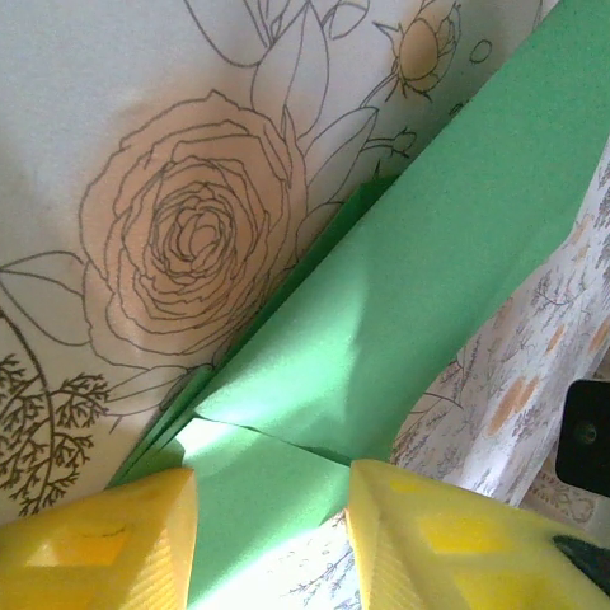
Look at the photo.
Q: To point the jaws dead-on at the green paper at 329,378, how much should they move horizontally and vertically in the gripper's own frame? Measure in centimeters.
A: I'd say 1.2 centimeters right and 1.3 centimeters up.
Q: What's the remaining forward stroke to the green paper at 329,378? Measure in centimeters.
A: That'd be 1.7 centimeters.
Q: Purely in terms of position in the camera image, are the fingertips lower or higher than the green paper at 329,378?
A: In the camera image, the fingertips appear lower than the green paper at 329,378.
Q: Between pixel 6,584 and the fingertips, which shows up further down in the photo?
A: Pixel 6,584 is further down in the photo.
